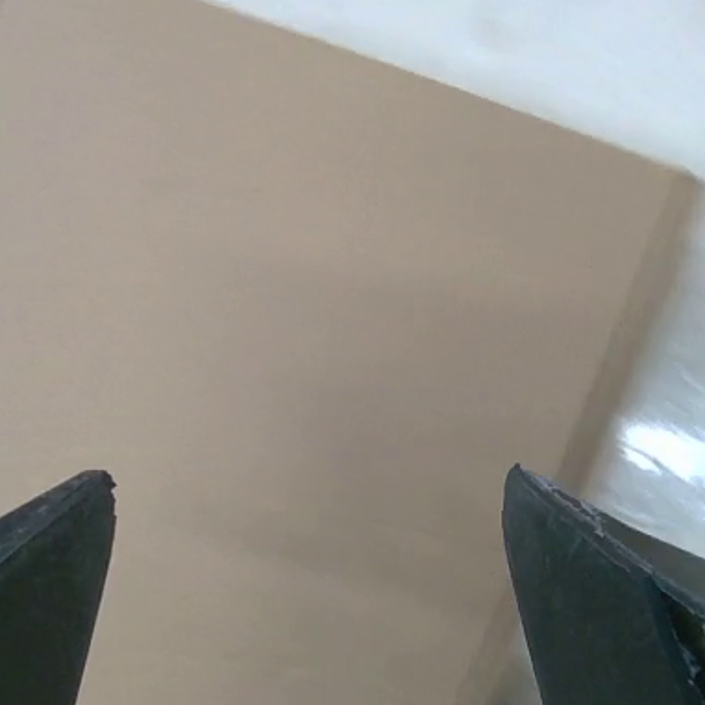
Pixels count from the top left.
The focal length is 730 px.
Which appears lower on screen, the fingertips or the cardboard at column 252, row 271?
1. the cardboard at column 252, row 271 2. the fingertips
2

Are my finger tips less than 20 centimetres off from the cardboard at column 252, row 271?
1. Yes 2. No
1

